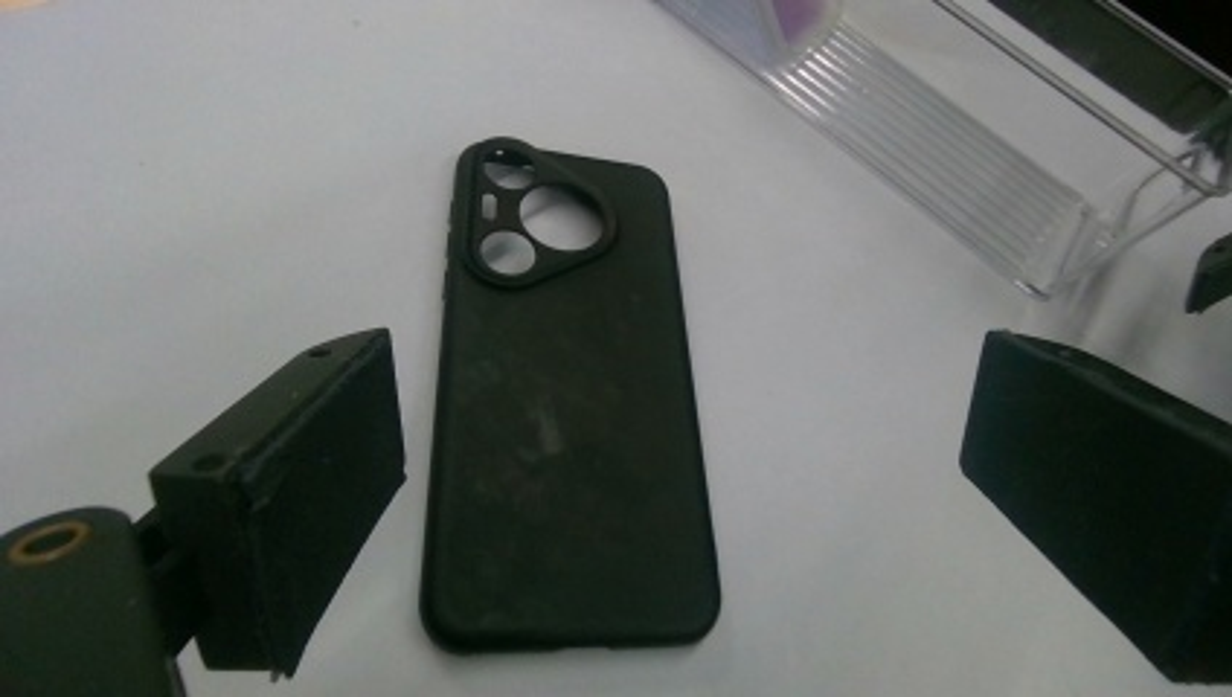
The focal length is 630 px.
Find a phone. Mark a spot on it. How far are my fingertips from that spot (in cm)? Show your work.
Where the fingertips would meet: at (672, 360), depth: about 11.2 cm
Phone: at (565, 437), depth: about 17.8 cm
Ahead = object depth - fingertip depth = 17.8 - 11.2 = 6.6 cm
Right of the fingertips: about -2.4 cm
Down from the fingertips: about 2.3 cm
Total distance = sqrt(ahead^2 + right^2 + down^2) = sqrt(6.6^2 + (-2.4)^2 + 2.3^2) = 7.4 cm
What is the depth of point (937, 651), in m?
0.187
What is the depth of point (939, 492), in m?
0.215
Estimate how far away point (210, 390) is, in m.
0.168
